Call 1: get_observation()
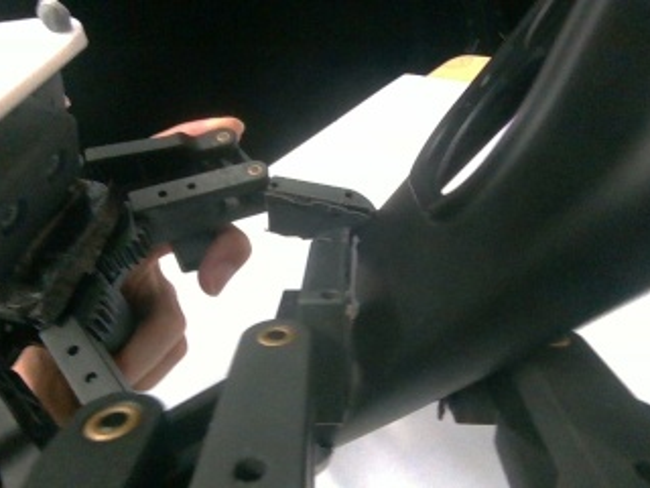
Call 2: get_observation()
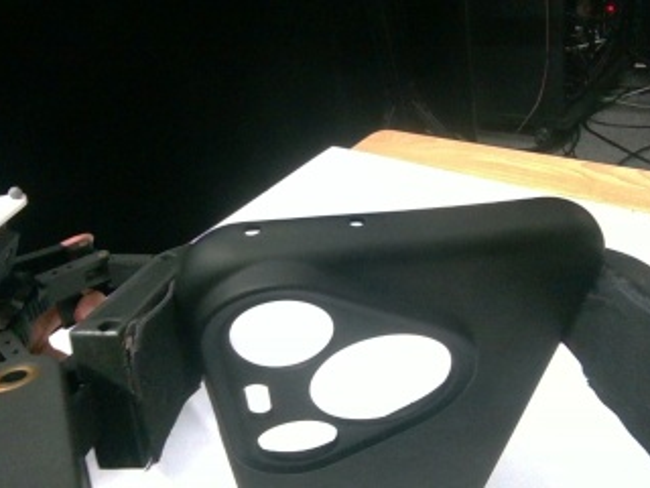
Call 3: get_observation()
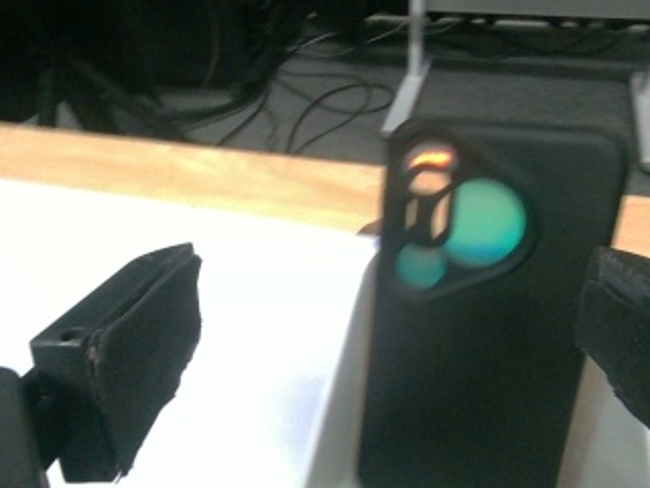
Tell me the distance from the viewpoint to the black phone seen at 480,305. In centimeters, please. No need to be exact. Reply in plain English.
The camera sees the black phone seen at 480,305 at a depth of 16 cm.
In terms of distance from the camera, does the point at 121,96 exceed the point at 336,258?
Yes.
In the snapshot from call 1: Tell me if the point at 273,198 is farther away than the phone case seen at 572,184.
Yes.
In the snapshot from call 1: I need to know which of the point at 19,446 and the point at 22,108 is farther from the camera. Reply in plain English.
Of the pair the point at 19,446 and the point at 22,108, the one farther out is the point at 22,108.
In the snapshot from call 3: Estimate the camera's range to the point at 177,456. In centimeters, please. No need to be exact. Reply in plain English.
The point at 177,456 lies at roughly 23 cm from the camera.
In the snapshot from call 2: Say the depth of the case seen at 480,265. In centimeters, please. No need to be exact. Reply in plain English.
Relative to the camera, the case seen at 480,265 sits at a depth of 8 cm.
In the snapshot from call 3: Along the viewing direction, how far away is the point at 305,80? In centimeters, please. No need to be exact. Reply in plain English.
The z-distance from the camera to the point at 305,80 is 169 cm.
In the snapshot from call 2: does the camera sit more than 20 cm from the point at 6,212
Yes.
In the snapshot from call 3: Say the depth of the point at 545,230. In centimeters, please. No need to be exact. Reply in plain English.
The point at 545,230 has a depth from the camera of 15 cm.
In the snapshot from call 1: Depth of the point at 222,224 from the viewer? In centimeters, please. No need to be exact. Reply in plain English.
The point at 222,224 is at a depth of 17 cm.
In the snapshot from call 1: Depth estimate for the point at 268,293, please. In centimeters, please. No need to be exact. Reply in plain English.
Looking through the camera, the point at 268,293 is about 38 cm away.
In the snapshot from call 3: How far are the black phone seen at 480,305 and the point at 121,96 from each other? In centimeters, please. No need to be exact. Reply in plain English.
The vector from the black phone seen at 480,305 to the point at 121,96 has a length of 149 cm.
